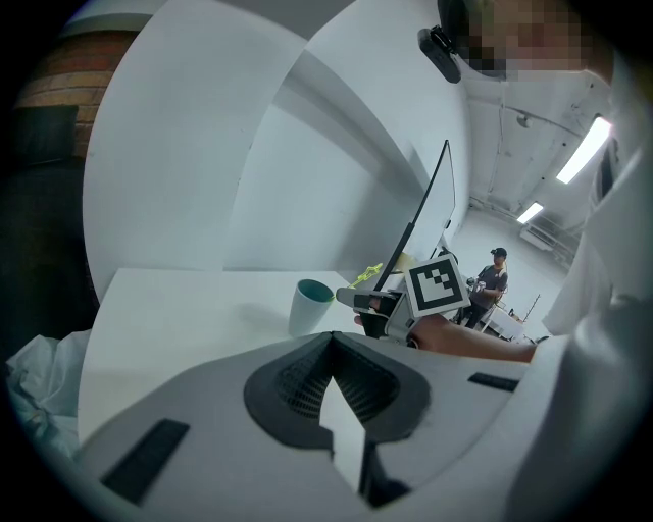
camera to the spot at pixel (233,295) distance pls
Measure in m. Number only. 0.34
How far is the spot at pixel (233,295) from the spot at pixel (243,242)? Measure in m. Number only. 0.31
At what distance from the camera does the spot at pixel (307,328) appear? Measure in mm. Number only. 302
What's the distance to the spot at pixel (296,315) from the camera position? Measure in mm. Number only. 291
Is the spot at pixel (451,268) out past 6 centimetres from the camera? yes
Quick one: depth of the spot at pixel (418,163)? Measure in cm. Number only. 82
